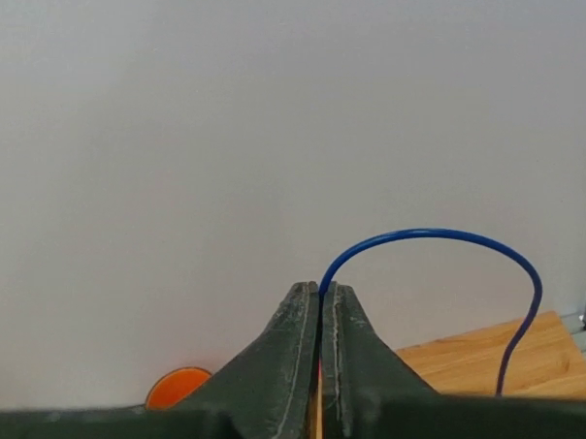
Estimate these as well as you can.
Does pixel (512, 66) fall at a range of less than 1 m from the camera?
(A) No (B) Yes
B
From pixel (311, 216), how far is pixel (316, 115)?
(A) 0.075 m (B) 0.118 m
B
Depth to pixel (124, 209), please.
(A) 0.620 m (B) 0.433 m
A
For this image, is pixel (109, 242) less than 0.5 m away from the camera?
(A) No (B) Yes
A
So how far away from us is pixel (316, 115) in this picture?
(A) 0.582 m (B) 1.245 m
A
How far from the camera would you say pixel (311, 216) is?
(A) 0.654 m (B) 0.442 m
A
